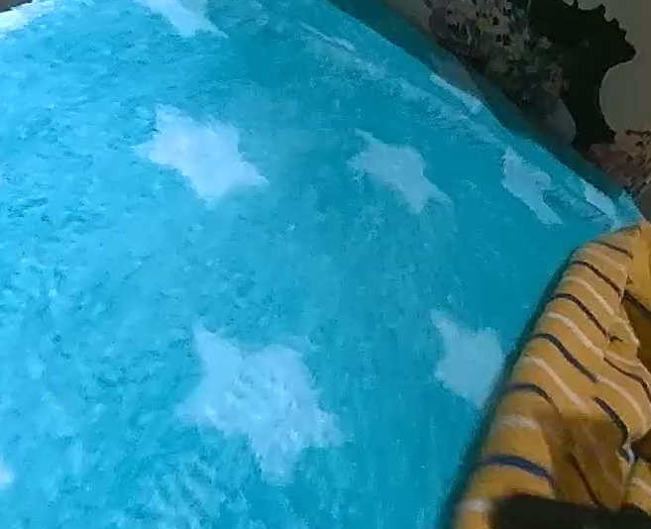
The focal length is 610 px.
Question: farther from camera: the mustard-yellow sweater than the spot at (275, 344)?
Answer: yep

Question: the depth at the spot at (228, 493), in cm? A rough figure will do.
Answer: 17 centimetres

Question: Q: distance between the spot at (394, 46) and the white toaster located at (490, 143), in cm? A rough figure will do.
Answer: I'd need a view that shows the white toaster, and this one doesn't.

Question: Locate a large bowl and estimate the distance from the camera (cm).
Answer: I can't tell, because I don't see any large bowl.

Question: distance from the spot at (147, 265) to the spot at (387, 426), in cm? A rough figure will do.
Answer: 10 centimetres

